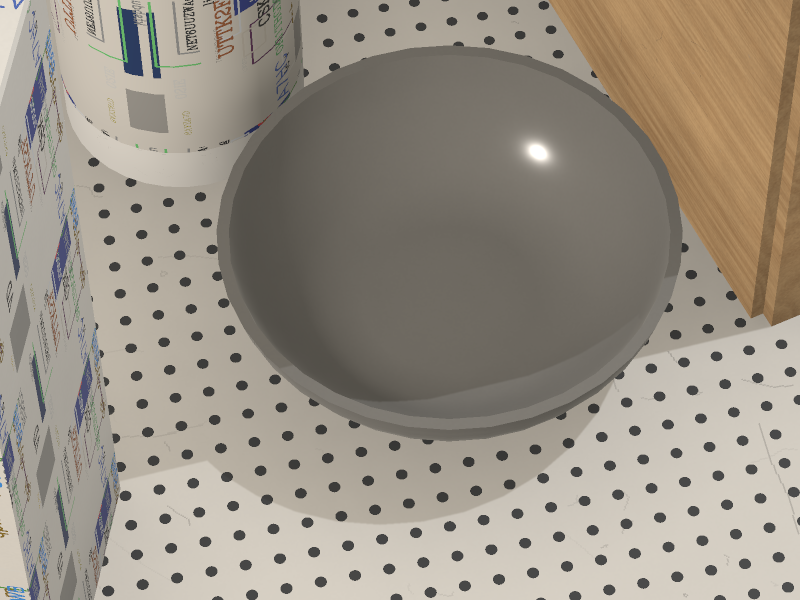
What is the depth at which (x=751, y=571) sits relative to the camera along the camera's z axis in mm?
842

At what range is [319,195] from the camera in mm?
889

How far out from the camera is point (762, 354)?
2.872 feet

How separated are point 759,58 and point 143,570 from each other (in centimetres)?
19.1

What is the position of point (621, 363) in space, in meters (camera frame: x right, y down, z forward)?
(0.052, 0.015, 0.834)

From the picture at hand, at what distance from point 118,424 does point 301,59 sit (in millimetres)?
110

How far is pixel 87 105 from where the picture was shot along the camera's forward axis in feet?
2.926

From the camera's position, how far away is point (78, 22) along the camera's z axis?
2.828 ft

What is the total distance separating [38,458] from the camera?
74.9 cm

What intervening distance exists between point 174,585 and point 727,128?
17.2 cm

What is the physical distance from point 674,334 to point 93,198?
0.502 feet

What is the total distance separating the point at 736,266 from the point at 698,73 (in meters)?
0.055

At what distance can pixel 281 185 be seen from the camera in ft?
2.891

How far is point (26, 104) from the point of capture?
2.266ft

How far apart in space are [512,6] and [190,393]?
0.478ft

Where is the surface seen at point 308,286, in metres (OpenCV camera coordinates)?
(-0.023, -0.003, 0.879)

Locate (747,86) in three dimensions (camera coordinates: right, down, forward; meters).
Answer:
(0.081, -0.050, 0.821)

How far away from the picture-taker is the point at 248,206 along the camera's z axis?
2.855ft
